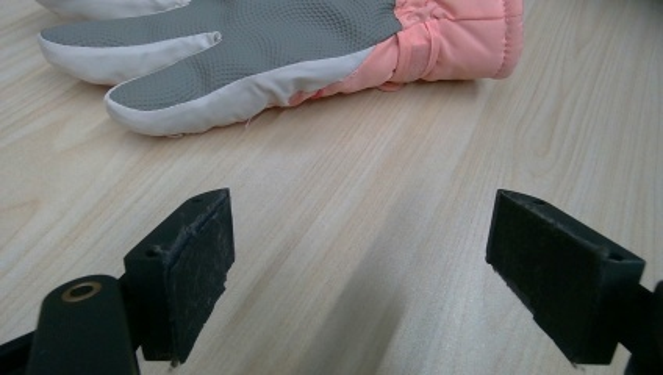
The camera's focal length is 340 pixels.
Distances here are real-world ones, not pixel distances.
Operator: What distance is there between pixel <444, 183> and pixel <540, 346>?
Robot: about 7.4 centimetres
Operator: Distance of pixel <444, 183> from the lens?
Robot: about 15.7 centimetres
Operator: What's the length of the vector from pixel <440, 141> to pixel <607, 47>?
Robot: about 16.3 centimetres
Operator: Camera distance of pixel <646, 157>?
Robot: about 18.6 centimetres
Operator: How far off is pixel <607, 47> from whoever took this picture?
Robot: about 22.8 centimetres
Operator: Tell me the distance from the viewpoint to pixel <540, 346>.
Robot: about 12.9 centimetres
